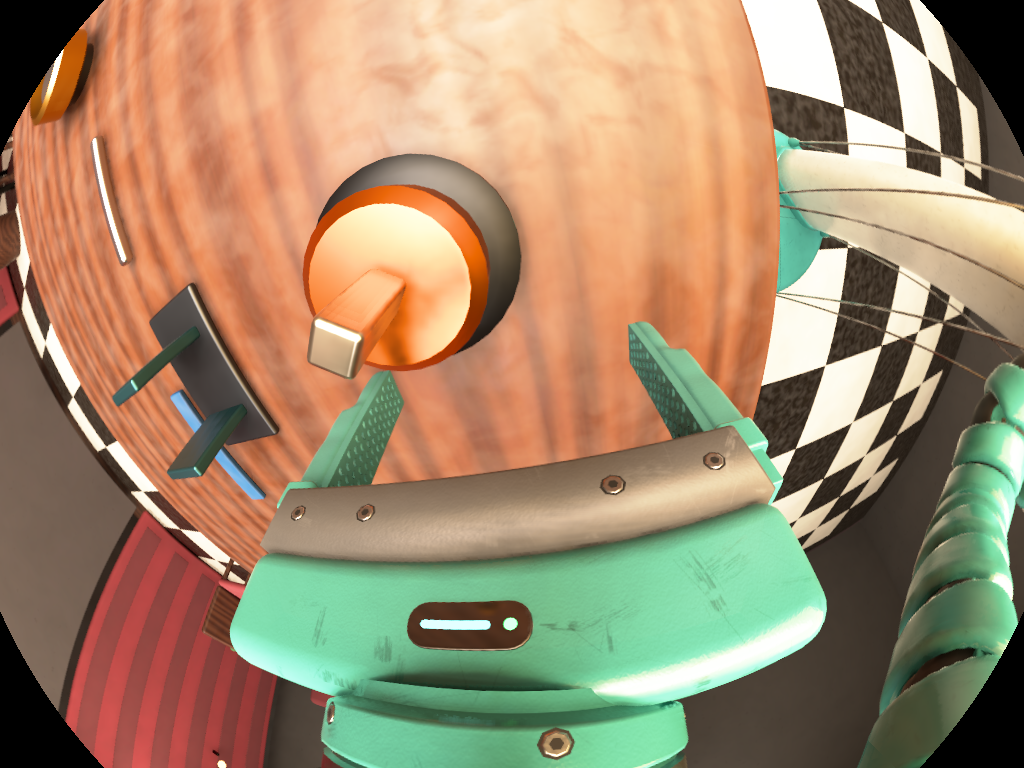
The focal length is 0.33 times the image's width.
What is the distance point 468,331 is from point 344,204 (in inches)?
3.50

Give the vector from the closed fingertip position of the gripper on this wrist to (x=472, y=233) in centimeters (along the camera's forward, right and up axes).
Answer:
(-1.0, -1.6, 6.0)

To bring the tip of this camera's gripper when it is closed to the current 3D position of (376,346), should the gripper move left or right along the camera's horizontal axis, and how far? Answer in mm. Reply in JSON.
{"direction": "left", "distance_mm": 69}

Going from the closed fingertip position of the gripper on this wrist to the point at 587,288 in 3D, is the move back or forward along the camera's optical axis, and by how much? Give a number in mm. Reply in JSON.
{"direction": "forward", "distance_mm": 66}

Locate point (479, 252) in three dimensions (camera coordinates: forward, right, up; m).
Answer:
(0.147, -0.015, 0.060)

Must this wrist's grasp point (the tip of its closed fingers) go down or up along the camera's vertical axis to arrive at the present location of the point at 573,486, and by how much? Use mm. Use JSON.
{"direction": "down", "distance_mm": 28}

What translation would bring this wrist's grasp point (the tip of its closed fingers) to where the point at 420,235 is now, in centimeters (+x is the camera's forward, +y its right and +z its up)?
(-1.7, -3.9, 5.7)

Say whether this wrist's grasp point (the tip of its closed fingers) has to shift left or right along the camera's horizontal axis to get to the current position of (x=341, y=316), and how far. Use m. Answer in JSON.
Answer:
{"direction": "left", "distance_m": 0.055}

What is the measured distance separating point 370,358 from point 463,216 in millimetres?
88

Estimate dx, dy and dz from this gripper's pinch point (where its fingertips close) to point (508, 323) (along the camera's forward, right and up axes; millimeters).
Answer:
(79, -1, 33)

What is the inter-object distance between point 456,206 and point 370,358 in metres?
0.090

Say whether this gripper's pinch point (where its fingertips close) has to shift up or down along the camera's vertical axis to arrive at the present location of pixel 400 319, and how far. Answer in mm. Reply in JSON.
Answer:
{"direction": "up", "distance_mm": 23}

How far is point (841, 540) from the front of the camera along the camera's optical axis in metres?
2.790

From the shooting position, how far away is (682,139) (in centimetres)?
15.7

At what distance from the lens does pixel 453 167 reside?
0.513 feet

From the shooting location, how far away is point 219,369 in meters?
0.229

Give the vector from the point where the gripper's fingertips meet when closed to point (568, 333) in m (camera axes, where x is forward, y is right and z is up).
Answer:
(0.085, 0.042, 0.027)

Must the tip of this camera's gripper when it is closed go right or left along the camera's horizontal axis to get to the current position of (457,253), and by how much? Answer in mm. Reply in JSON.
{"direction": "left", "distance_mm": 23}

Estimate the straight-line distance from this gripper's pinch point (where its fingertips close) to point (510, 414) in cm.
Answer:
13.0

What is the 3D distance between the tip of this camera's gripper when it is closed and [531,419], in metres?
0.136
